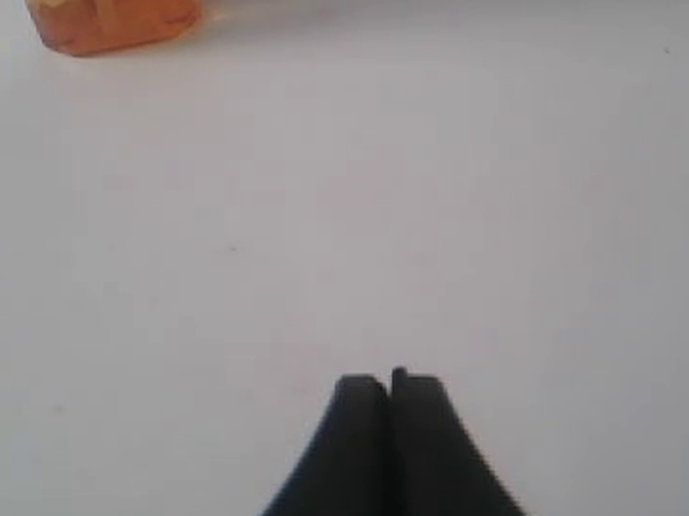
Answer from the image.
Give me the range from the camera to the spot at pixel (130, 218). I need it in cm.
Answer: approximately 37.7 centimeters
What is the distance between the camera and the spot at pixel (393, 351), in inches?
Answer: approximately 12.3 inches
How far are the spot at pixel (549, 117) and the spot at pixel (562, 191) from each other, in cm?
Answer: approximately 5.1 centimeters
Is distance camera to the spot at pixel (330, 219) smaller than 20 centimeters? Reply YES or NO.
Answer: NO
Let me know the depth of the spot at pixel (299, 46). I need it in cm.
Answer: approximately 46.8 centimeters
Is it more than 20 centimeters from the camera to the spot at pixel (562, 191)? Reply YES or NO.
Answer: YES
